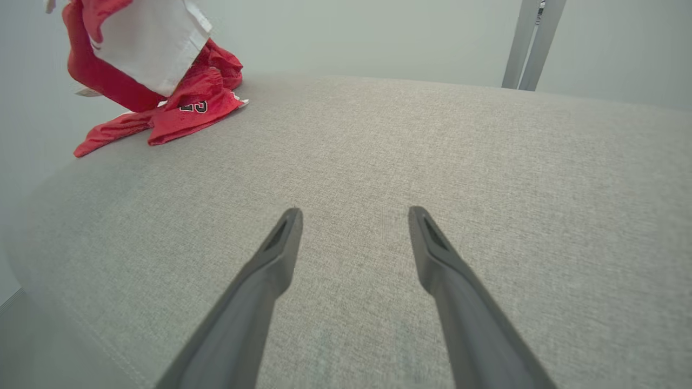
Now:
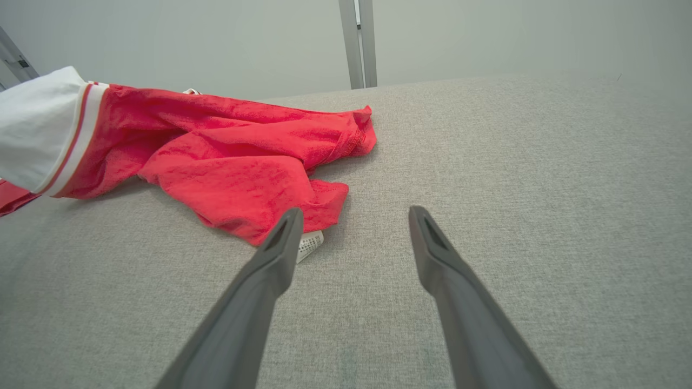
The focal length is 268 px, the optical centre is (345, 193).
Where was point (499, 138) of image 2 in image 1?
out of view
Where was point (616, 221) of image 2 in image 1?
out of view
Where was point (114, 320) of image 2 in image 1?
hidden
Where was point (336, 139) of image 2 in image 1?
moved
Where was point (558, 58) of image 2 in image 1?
out of view
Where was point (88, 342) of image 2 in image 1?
hidden
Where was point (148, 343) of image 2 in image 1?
[292, 364]
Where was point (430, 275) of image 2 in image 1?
on the gripper
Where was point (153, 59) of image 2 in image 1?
[300, 13]
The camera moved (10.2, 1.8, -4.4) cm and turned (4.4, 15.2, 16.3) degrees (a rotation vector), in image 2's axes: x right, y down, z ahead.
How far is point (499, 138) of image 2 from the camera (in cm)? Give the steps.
In image 1: out of view, so can't triangulate
Depth by eye ≈ 27.9 cm
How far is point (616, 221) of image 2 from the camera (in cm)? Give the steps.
In image 1: out of view, so can't triangulate
Depth by eye ≈ 19.4 cm
